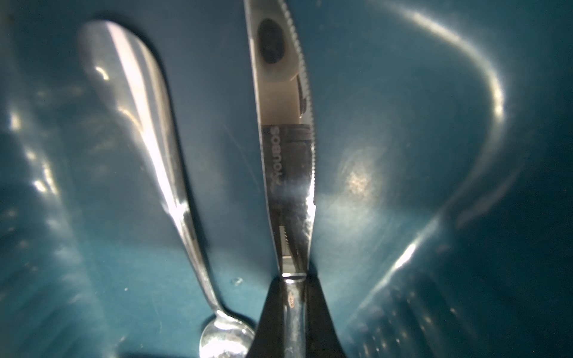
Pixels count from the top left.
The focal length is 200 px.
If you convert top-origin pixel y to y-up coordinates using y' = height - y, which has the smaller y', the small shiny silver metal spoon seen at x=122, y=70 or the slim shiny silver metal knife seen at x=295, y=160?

the slim shiny silver metal knife

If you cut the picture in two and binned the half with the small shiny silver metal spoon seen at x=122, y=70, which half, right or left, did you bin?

left

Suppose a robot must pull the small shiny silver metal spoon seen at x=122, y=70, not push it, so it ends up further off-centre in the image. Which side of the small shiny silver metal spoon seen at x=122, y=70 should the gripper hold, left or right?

left

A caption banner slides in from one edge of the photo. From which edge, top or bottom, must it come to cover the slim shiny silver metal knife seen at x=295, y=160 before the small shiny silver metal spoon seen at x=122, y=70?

bottom

